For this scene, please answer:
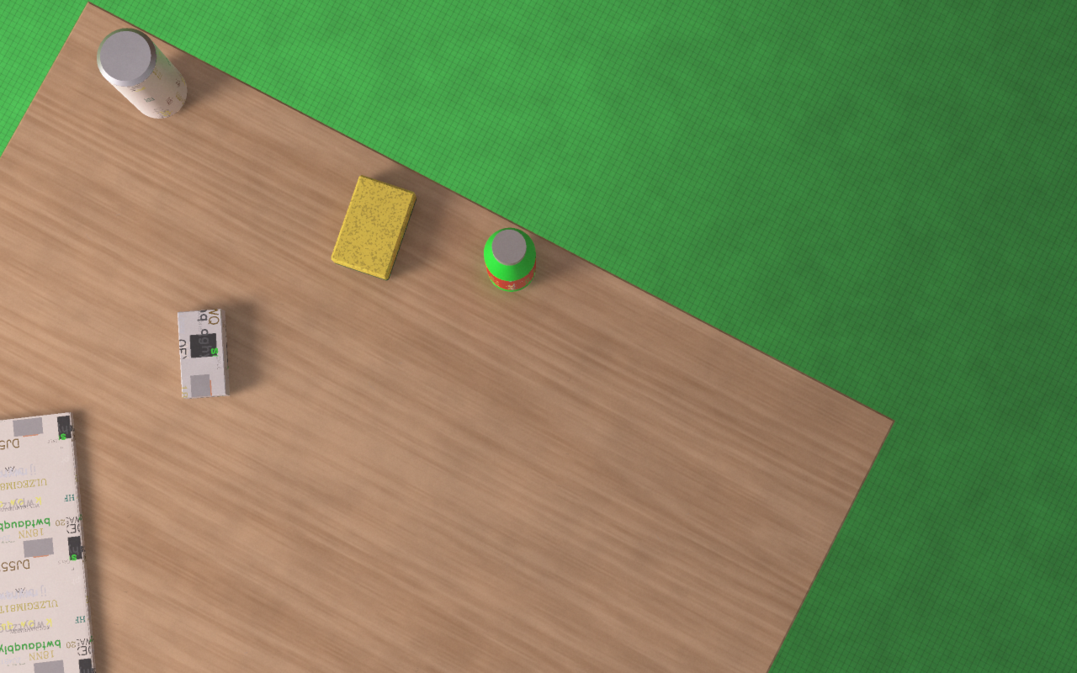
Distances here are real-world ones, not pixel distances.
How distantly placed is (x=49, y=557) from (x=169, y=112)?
1.427 ft

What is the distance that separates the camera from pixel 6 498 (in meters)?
1.507

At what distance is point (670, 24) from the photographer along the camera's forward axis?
7.582 ft

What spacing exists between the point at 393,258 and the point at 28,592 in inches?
18.18

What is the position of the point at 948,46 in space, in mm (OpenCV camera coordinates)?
(590, -417, 2309)

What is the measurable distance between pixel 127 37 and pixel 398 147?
89.0 centimetres

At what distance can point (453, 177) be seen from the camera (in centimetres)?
229.1

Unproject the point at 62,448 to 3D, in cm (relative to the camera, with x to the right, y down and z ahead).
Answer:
(-44.8, 10.6, 151.1)

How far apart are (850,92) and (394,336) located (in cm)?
103.0

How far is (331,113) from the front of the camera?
90.50 inches

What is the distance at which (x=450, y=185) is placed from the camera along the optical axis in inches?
90.14

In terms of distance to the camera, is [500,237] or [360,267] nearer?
[500,237]

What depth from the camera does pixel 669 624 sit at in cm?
150.6

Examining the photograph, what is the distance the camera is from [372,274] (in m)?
1.521

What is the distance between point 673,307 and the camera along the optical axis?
5.031 feet

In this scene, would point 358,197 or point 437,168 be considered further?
point 437,168

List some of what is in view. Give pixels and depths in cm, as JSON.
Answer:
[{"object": "sponge", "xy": [374, 227], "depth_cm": 151.5}, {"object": "bottle", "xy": [510, 259], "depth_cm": 139.9}]

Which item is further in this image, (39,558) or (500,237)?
(39,558)
